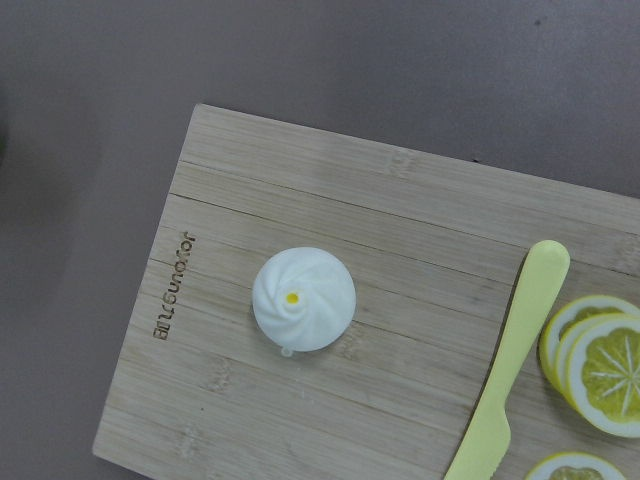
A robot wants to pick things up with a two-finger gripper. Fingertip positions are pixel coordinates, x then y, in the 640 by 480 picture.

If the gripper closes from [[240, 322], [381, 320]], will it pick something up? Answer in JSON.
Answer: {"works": true}

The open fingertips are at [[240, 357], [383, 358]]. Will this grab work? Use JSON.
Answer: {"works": false, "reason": "slips"}

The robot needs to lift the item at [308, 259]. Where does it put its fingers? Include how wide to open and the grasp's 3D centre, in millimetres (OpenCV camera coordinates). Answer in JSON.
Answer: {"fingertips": [[301, 230], [315, 367]], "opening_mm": 80, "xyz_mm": [-8, 35, 273]}

